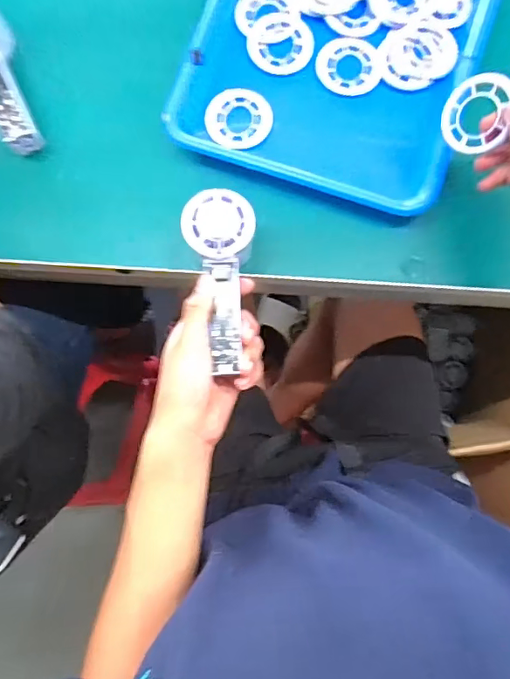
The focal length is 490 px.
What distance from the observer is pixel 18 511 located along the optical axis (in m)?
0.56

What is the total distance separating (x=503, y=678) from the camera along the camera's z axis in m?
0.22

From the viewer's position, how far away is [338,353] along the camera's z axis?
729mm

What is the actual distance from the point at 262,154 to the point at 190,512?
324 mm

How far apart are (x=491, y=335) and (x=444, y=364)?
11.9 centimetres

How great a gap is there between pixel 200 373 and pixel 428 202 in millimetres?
246

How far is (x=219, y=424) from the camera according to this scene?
15.87 inches

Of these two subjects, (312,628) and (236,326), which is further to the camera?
(236,326)

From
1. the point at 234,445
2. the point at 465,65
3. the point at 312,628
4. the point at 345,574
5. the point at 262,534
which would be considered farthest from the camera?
the point at 234,445

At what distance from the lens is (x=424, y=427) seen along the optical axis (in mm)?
649

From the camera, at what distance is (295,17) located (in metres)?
0.47

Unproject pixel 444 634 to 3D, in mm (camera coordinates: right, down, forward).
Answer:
(94, 146, 243)

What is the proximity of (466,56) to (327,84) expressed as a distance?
12.6 cm

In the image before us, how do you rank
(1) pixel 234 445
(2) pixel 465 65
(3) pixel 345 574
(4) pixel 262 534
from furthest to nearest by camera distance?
(1) pixel 234 445
(2) pixel 465 65
(4) pixel 262 534
(3) pixel 345 574

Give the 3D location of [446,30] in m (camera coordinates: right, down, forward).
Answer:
(0.179, -0.288, 0.457)

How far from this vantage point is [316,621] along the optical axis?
0.27 metres

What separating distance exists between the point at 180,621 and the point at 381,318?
50.4cm

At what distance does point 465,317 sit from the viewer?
1.00 meters

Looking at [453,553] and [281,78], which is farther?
[281,78]

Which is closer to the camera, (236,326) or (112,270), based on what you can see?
(236,326)

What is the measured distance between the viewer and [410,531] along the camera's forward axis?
338 millimetres

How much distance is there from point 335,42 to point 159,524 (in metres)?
0.46

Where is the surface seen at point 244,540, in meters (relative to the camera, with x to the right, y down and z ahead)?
(-0.008, 0.154, 0.375)
